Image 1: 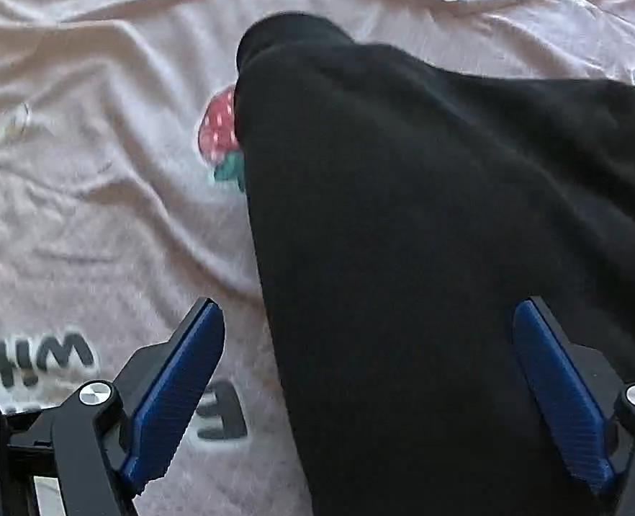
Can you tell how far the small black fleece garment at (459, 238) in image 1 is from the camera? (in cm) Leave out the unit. 13
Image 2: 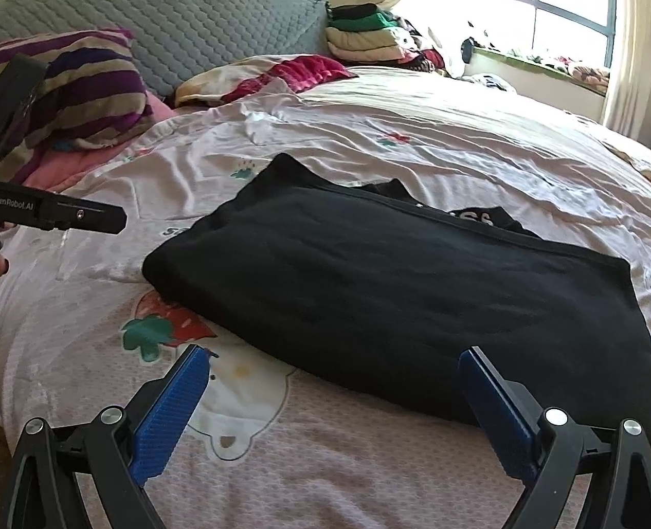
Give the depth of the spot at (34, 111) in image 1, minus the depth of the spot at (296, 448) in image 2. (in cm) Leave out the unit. 6
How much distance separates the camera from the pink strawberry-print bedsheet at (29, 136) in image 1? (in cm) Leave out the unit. 20
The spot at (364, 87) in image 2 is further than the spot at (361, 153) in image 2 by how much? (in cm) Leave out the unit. 54
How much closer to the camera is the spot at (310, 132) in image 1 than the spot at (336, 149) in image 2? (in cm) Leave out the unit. 32
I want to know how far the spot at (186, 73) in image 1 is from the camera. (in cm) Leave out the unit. 23
